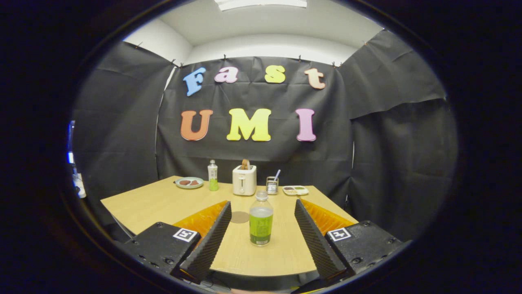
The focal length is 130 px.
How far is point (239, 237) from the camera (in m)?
0.311
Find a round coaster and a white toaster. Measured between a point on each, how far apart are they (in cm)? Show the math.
Round coaster: at (239, 215), depth ≈ 45.7 cm
White toaster: at (243, 176), depth ≈ 67.9 cm
Offset in the image plane ≈ 14.3 cm
Depth offset = 67.9 − 45.7 = 22.2 cm
Total distance = √(offset in the image plane² + depth offset²) = √(14.3² + 22.2²) = 26.4 cm
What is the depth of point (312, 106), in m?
1.004
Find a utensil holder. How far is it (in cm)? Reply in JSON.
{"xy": [272, 182], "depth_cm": 74.5}
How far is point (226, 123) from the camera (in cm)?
101.4
